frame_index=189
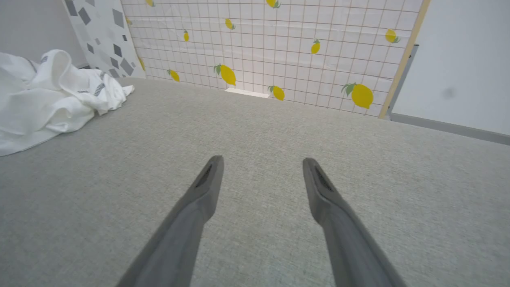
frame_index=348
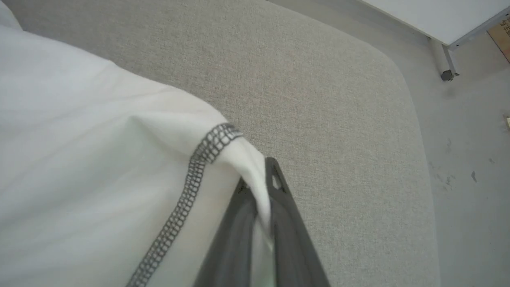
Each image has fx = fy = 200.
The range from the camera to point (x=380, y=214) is 0.225 metres.
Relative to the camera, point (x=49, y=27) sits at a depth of 0.152 metres.
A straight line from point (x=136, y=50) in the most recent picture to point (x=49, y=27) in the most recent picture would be 0.068 metres long.
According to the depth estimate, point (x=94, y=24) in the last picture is 0.167 metres from the camera.
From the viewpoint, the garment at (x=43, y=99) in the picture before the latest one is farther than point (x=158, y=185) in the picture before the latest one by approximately 0.054 metres.
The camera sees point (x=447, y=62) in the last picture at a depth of 1.066 metres.
